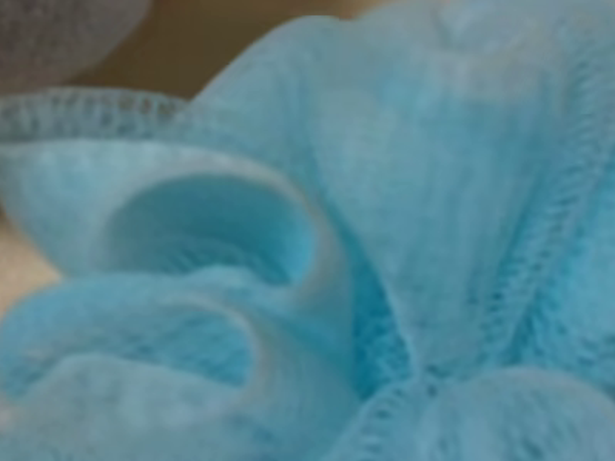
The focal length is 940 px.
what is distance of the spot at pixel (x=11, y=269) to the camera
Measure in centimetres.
about 17.6 cm
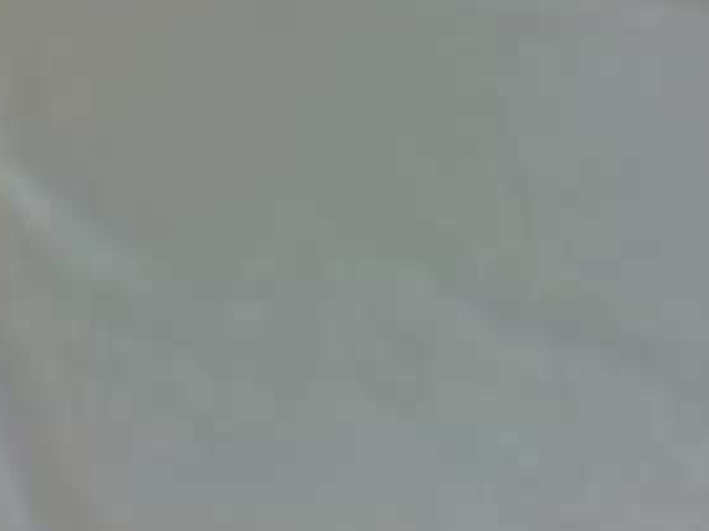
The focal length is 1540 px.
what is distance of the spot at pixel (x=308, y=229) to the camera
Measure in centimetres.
about 41.8 cm
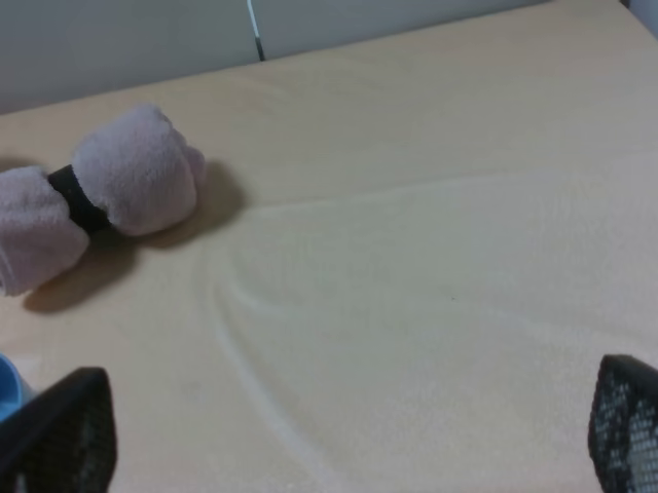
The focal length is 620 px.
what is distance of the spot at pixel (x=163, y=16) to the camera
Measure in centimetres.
about 63.3 cm
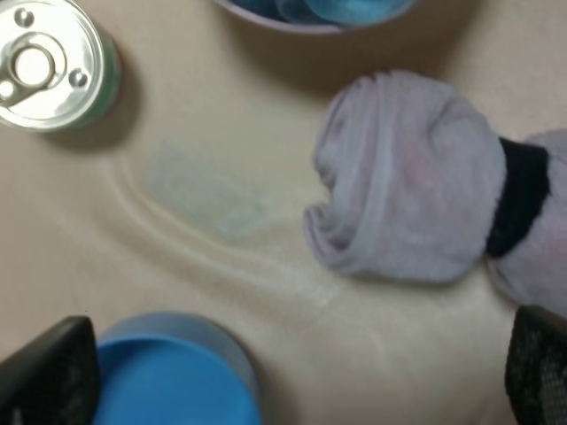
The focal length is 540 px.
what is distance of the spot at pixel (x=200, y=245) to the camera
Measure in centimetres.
about 30.2 cm
